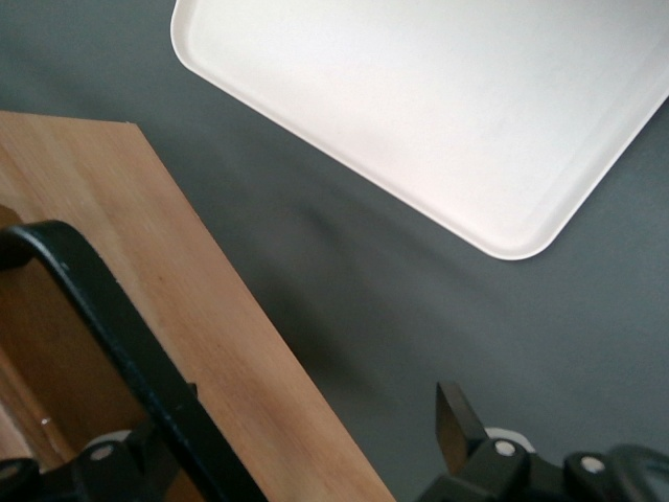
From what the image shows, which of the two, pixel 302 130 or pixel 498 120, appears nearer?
pixel 498 120

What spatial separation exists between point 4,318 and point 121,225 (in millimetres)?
58

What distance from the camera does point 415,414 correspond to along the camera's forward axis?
39.7 centimetres

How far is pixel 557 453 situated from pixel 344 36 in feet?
1.34

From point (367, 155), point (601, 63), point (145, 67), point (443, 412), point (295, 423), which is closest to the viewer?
point (443, 412)

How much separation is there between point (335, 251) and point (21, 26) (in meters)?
0.44

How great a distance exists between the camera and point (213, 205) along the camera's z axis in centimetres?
41.8

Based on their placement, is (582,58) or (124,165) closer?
(124,165)

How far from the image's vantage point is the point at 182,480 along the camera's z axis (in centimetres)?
12.7

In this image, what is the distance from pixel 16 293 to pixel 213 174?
28.5 cm

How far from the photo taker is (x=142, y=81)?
1.344 ft

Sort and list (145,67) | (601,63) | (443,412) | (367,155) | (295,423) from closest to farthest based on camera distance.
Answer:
(443,412) → (295,423) → (601,63) → (367,155) → (145,67)

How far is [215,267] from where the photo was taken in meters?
0.20

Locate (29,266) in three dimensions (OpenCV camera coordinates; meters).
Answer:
(-0.114, 0.005, 0.146)

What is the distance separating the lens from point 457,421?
0.357ft

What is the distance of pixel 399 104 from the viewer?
32.8 centimetres

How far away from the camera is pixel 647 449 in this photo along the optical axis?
32.9 centimetres

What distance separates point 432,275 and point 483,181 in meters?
0.09

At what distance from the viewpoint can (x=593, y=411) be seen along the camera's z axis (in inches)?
13.28

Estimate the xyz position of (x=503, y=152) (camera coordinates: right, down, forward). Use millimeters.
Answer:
(127, -77, 311)

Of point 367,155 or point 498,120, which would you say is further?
point 367,155

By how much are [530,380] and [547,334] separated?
1.82 inches

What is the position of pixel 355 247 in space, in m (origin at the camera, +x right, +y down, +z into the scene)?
(0.015, -0.004, 0.374)
